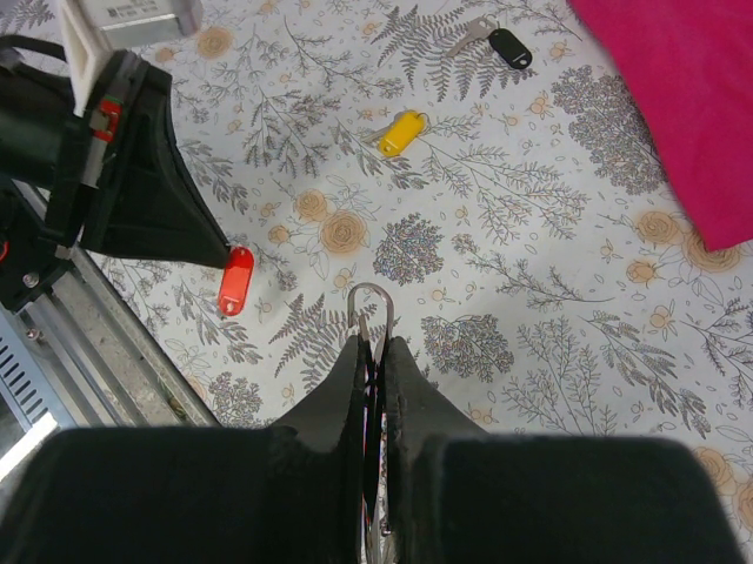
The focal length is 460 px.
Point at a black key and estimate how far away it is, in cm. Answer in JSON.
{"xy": [502, 41], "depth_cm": 41.5}
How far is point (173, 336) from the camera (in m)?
0.40
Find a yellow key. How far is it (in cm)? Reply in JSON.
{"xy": [412, 123], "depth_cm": 40.6}
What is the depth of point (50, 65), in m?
0.50
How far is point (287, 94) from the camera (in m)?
0.44
